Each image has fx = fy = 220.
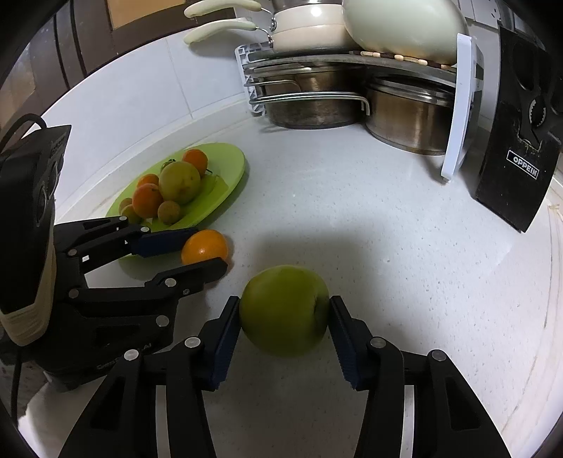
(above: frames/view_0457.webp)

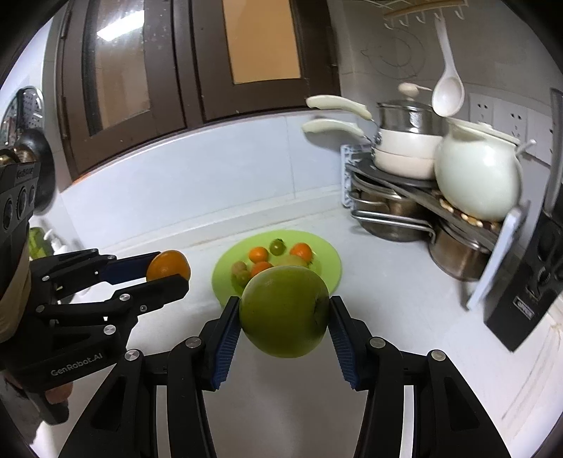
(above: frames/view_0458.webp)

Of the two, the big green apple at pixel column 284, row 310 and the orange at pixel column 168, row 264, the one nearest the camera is the big green apple.
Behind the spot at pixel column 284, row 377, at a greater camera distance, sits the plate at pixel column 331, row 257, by 14.6 cm.
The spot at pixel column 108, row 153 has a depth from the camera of 37.0 cm.
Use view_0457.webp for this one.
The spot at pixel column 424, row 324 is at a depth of 11.2 cm.
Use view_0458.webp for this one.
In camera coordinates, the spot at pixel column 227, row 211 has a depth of 48.9 cm.
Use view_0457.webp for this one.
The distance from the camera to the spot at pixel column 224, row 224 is 20.2 cm.
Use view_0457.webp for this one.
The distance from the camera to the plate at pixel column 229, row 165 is 24.7 cm.
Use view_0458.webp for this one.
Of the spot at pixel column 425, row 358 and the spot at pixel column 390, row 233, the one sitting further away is the spot at pixel column 390, row 233.
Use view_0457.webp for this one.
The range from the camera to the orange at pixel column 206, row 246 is 14.9 cm.
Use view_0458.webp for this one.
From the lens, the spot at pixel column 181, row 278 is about 13.5 cm away.
